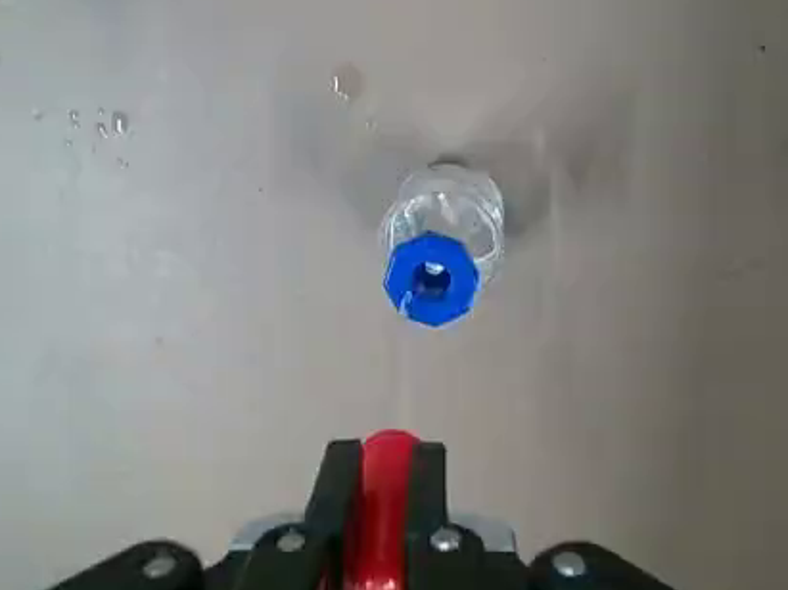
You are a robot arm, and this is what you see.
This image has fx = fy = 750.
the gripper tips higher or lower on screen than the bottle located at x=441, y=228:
lower
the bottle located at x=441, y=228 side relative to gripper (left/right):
right
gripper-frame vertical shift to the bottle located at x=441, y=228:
up: 0.03 m
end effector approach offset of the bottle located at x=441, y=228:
0.14 m
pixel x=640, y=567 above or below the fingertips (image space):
below
